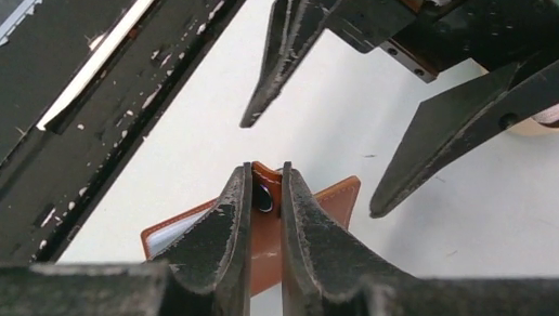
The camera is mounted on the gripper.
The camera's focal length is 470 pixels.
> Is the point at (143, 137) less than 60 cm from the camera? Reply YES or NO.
YES
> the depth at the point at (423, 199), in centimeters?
42.5
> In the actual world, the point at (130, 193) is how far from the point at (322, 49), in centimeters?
20.8
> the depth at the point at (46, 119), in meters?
0.354
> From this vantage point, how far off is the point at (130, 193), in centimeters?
36.6
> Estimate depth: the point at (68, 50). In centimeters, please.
36.3
